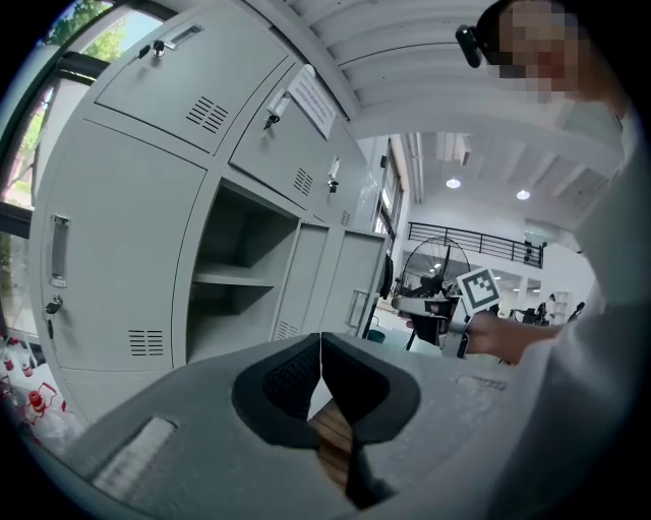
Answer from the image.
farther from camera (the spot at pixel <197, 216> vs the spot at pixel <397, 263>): The spot at pixel <397, 263>
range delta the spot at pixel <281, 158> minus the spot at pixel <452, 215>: -4445 mm
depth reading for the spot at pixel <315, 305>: 403 mm
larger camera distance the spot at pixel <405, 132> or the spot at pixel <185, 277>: The spot at pixel <405, 132>
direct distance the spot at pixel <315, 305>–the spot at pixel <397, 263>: 5445 mm
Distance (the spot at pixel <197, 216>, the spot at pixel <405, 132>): 1714 mm
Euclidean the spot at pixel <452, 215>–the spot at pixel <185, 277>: 7088 mm
